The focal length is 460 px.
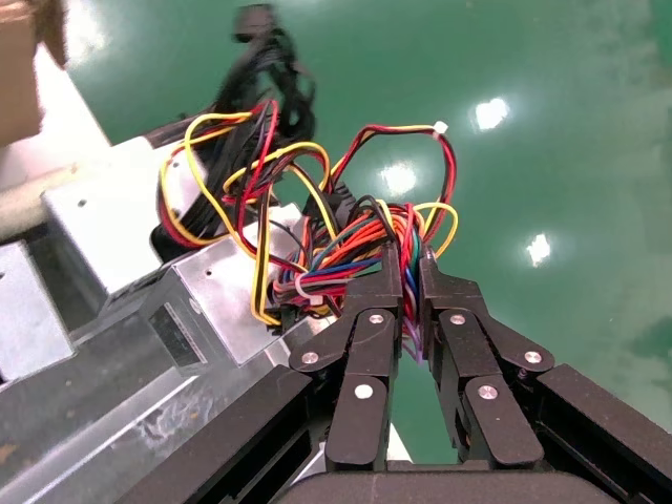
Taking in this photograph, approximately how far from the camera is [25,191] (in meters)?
0.296

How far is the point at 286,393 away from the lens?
0.300ft

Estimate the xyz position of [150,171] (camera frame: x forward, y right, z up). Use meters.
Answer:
(0.318, -0.123, 0.054)

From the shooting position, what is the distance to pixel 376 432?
7.8cm

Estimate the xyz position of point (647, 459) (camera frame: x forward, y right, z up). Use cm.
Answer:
(7.0, 5.1, -3.4)

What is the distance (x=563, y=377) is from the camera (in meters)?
0.092

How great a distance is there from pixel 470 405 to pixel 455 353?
0.017m

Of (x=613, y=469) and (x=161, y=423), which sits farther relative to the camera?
(x=161, y=423)

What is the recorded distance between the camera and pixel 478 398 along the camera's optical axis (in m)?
0.084

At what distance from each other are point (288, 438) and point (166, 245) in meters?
0.233

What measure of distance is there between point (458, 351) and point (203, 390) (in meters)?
0.339

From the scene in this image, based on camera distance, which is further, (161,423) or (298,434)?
(161,423)

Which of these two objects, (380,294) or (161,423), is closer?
(380,294)

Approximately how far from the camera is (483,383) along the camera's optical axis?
0.088 m

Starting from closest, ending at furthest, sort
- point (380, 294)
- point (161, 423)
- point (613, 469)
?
point (613, 469) → point (380, 294) → point (161, 423)

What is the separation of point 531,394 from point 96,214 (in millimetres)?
273

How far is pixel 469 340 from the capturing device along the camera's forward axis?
104 millimetres

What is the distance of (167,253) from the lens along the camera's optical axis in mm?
300

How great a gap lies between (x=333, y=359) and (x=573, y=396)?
0.050 metres

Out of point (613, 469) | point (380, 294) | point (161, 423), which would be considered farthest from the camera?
point (161, 423)

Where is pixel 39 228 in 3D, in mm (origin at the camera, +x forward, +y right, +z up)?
(305, -186, 15)

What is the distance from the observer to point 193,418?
1.284 feet
